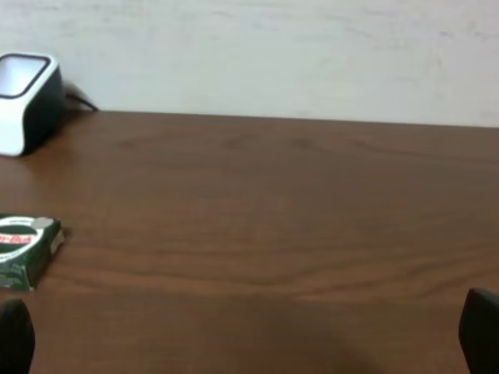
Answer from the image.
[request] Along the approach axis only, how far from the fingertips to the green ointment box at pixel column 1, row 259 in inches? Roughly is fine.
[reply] approximately 7 in
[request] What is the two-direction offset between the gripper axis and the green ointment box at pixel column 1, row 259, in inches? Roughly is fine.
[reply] 7 in left, 4 in down
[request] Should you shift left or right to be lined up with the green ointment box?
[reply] left
